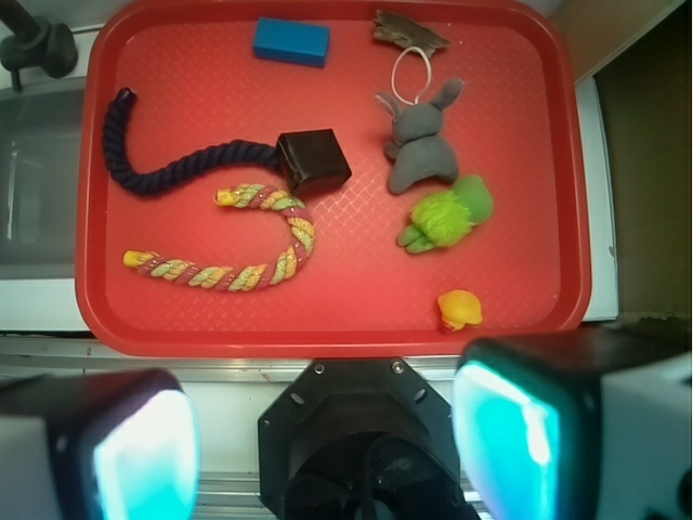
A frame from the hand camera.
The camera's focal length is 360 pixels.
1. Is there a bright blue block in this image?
yep
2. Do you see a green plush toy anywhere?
yep
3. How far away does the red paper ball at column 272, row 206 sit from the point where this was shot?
The camera can't see the red paper ball from here.
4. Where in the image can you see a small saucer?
This photo doesn't show any small saucer.
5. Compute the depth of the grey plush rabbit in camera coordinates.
0.270 metres
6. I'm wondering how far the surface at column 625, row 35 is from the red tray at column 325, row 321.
0.305 metres
